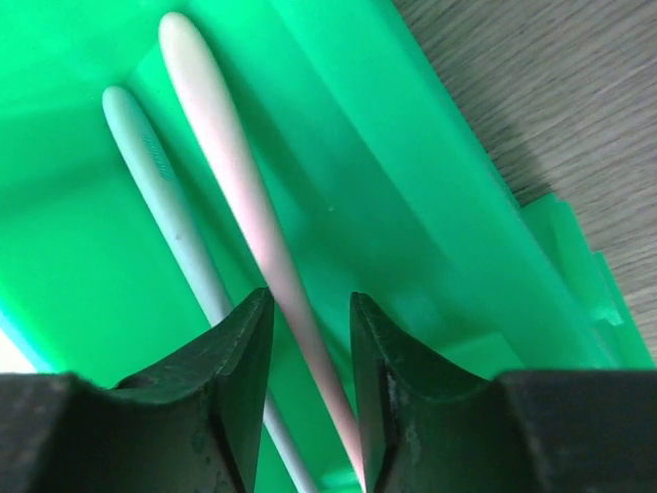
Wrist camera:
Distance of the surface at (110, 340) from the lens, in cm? 13.0 centimeters
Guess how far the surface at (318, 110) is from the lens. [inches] 5.5 inches
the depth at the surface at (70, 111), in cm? 14.0 centimeters
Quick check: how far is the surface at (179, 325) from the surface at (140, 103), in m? 0.078 meters
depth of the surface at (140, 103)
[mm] 152 millimeters
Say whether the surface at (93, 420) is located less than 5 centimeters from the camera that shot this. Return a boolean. true
